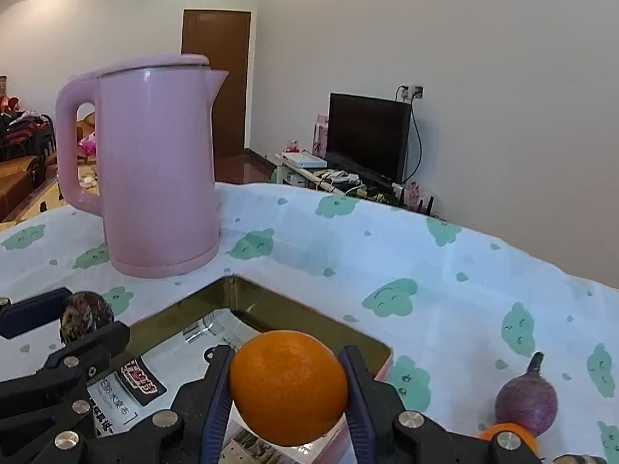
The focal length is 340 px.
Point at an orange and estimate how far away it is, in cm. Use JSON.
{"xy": [288, 383], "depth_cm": 9.4}
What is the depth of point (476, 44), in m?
1.100
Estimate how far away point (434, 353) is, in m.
0.264
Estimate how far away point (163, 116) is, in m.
0.277
